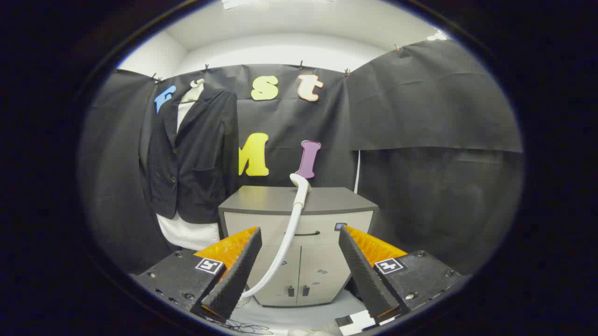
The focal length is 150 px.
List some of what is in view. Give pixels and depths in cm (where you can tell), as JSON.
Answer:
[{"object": "white shirt", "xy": [187, 235], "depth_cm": 43.0}, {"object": "thin white cable", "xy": [357, 173]}, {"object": "grey cabinet", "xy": [330, 200], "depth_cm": 55.3}, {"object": "dark jacket", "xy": [191, 158], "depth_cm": 44.3}]

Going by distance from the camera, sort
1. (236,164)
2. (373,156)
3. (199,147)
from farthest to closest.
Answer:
(373,156)
(236,164)
(199,147)

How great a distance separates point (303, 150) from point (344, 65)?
3.133 ft

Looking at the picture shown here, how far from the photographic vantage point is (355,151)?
1.019 m

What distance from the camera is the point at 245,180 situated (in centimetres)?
94.8

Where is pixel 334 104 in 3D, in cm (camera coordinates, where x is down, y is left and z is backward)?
(-55.6, -22.9, -100.2)

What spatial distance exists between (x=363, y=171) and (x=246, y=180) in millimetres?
790

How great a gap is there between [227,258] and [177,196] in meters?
0.558

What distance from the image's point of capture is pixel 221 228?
1.615ft

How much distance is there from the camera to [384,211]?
763 mm

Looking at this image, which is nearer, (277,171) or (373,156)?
(373,156)

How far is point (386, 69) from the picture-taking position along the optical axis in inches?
21.64

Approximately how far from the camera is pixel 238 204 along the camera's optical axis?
1.510 ft

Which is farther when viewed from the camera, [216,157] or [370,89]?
[370,89]

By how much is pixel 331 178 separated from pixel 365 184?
0.247m

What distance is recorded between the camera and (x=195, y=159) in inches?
17.72

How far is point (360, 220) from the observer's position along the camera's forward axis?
1.557ft

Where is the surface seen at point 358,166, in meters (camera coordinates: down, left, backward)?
(-0.031, -0.393, -1.026)
